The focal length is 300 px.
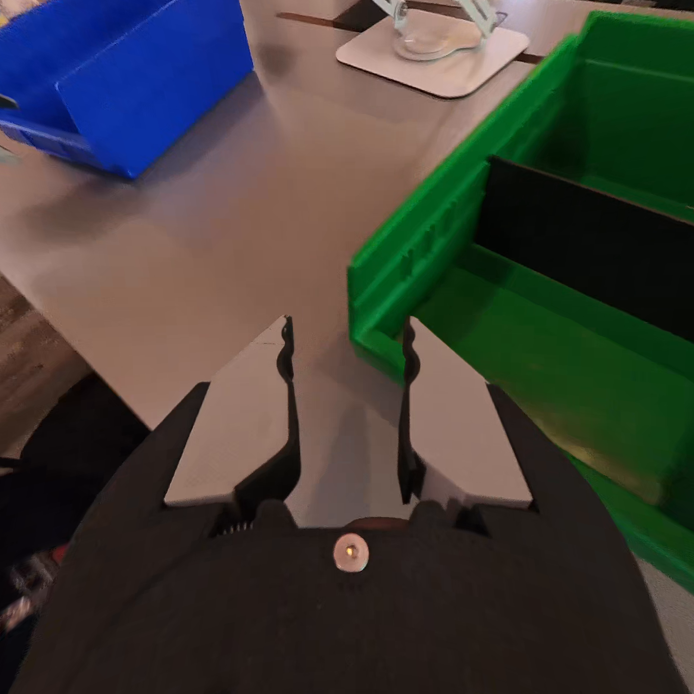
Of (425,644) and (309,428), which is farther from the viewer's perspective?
(309,428)

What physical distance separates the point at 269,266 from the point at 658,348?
31.1 cm

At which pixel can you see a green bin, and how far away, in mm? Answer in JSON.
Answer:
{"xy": [437, 236], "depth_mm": 206}

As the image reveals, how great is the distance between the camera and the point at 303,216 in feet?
1.02

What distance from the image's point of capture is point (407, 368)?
0.11 meters

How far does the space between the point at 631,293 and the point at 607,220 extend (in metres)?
0.06

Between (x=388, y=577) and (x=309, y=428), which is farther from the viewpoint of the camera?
(x=309, y=428)

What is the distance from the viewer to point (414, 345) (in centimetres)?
11.0

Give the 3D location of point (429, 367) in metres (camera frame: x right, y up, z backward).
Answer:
(0.027, -0.007, -0.099)

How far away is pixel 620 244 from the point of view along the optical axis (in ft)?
0.62

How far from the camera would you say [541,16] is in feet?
1.39

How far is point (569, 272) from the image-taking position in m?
0.23

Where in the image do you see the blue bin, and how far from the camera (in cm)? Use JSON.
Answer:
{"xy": [146, 105], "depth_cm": 36.0}

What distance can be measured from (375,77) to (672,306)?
43.6cm

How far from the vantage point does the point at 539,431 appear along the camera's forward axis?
0.08 meters

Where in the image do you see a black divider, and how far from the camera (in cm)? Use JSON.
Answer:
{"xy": [596, 236], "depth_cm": 19.4}

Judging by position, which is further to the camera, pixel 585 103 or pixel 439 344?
pixel 585 103

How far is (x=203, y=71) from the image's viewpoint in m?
0.40

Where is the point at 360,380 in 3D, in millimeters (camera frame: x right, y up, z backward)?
(10, -25, -228)

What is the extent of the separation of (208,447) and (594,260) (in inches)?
10.15
